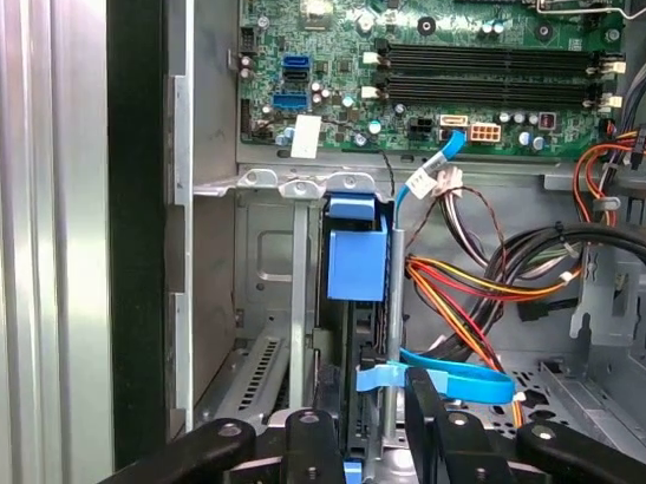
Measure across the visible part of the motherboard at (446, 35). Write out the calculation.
Actual span ≈ 24.1 cm
Edge pixels: (239, 28), (621, 41)
Span in pixels = sqrt((621 - 239)^2 + (41 - 28)^2) = 382 px
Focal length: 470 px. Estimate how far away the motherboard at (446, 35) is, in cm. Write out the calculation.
Distance = focal length * actual span / span in pixels = 470 * 24.1 / 382 = 29.7 cm
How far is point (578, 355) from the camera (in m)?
0.334
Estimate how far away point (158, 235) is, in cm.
15.8
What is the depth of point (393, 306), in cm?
18.5
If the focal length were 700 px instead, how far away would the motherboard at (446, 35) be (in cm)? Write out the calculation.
Distance = focal length * actual span / span in pixels = 700 * 24.1 / 382 = 44.2 cm
